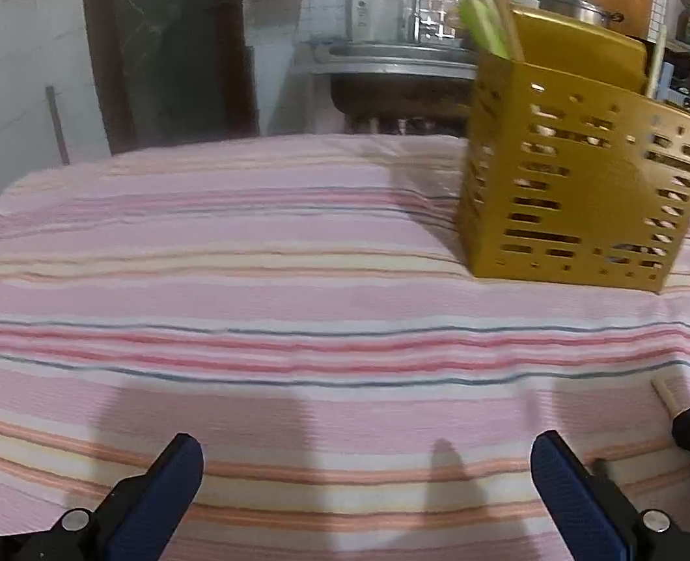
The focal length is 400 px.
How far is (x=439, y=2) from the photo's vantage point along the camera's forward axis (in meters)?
1.133

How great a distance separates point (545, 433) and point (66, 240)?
33.7cm

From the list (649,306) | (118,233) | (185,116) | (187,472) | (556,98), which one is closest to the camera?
(187,472)

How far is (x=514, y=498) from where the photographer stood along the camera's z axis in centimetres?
12.8

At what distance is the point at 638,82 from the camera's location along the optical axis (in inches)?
8.15

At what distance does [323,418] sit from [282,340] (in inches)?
1.88

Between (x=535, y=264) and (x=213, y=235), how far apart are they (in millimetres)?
209

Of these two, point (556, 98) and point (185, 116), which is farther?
point (185, 116)

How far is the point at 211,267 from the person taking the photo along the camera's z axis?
0.771ft

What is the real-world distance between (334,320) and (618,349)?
0.159m

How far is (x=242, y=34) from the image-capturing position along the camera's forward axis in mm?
1236

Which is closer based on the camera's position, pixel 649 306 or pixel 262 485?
pixel 262 485

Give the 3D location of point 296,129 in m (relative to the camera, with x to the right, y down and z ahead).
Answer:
(-0.191, -0.590, 1.488)

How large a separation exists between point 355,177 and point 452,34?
1247mm

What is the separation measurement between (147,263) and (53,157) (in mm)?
1623

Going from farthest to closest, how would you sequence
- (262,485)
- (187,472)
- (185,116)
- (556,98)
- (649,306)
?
(185,116), (649,306), (556,98), (262,485), (187,472)

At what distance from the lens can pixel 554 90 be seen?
0.162 meters

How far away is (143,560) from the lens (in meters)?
0.064

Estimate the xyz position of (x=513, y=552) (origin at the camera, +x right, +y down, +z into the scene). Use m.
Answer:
(0.061, 0.097, 0.112)

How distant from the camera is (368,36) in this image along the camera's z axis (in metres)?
1.215

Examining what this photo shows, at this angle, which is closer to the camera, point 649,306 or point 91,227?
point 649,306

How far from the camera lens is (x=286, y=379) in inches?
6.89

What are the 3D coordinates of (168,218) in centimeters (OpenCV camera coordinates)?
(-13.2, -4.8, 28.0)
